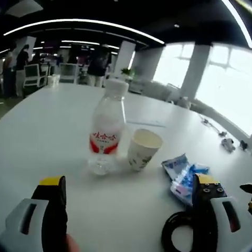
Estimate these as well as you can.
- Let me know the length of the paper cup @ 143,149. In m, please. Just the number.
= 0.094
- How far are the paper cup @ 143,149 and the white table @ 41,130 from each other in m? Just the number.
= 0.288
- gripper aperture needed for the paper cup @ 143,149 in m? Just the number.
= 0.053
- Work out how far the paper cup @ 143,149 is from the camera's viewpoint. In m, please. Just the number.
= 0.203
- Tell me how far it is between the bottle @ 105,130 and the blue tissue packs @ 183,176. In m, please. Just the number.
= 0.219
